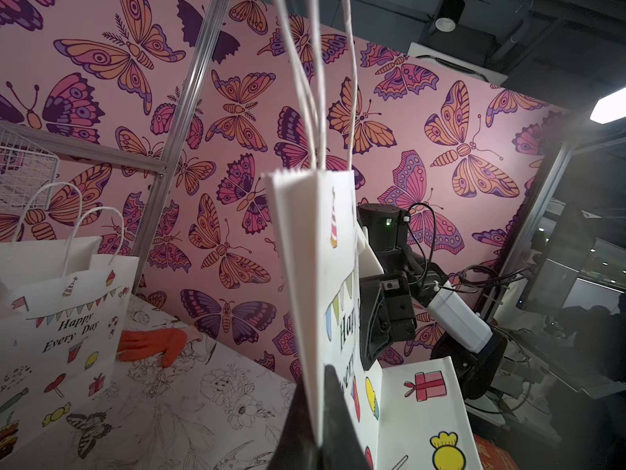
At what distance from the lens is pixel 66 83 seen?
53.3cm

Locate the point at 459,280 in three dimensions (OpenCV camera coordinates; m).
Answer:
(0.393, 0.113, 0.697)

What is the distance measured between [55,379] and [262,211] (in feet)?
1.717

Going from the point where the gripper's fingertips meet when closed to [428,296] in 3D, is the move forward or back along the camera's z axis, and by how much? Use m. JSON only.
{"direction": "forward", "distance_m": 0.287}

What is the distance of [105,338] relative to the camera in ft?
1.658

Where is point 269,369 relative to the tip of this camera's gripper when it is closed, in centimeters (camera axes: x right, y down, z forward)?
(-13.7, 33.9, 73.0)

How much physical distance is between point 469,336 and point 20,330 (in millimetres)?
648

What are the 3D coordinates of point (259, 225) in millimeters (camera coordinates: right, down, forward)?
(-160, -27, 797)

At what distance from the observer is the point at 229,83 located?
78.3 cm

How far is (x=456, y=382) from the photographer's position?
0.739 feet

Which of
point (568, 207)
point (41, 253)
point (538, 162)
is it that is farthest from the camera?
point (538, 162)

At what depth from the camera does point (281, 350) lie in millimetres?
811

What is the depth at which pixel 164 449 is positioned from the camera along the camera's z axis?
0.484 m

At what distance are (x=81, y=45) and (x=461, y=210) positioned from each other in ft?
3.013

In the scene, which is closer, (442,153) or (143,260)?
(442,153)

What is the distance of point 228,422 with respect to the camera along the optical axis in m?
0.575

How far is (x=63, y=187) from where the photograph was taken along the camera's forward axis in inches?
23.67

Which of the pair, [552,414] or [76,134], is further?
[552,414]

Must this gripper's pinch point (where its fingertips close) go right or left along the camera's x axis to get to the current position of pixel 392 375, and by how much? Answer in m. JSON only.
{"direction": "right", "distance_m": 0.073}

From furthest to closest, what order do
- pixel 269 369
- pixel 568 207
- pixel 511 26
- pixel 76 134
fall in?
pixel 511 26 → pixel 269 369 → pixel 76 134 → pixel 568 207

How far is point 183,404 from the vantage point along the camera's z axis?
57.8 cm

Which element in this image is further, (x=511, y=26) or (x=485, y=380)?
(x=511, y=26)

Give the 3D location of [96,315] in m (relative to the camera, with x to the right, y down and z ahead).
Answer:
(-0.366, 0.129, 0.461)

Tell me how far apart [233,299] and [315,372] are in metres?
0.810

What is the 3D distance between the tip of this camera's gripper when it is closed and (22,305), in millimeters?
441

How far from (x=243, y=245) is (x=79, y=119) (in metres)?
0.456

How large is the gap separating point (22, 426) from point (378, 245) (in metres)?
0.576
